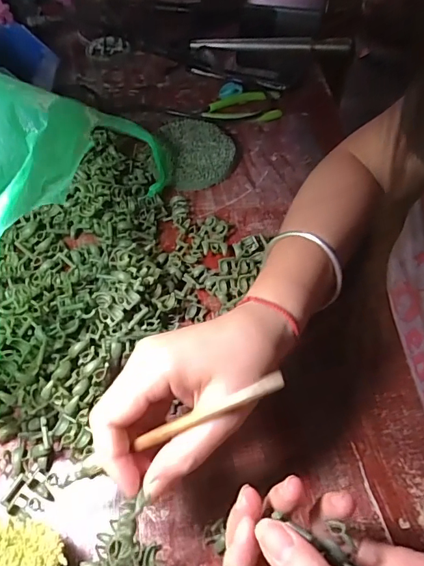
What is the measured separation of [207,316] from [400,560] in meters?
0.22

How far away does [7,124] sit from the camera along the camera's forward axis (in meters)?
0.26

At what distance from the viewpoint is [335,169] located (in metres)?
0.38

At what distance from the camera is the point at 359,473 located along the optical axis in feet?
1.05

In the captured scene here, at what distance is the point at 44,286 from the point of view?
0.38 meters

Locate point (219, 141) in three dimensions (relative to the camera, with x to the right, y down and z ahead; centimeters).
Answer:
(0.8, -16.7, 50.6)

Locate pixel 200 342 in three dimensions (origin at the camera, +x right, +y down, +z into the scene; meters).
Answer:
(-0.007, 0.034, 0.249)

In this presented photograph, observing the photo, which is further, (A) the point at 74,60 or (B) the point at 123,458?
(A) the point at 74,60

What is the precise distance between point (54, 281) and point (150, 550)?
231 millimetres

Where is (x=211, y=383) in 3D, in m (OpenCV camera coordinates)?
(-0.001, 0.056, 0.244)

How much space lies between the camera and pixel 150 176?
489 mm

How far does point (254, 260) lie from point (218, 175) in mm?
125

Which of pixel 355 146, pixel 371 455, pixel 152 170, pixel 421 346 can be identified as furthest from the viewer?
pixel 152 170

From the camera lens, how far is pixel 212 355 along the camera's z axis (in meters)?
0.24

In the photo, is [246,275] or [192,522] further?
[246,275]

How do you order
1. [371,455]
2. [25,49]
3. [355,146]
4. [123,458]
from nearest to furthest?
[123,458], [371,455], [355,146], [25,49]

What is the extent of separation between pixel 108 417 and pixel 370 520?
0.20 m

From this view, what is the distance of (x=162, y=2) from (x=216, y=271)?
59.6 cm

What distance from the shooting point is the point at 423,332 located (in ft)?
0.94

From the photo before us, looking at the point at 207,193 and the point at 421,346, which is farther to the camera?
the point at 207,193

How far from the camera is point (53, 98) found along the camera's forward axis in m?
0.31

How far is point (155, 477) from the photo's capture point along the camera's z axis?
24.3cm

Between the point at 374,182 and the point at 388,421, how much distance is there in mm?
187
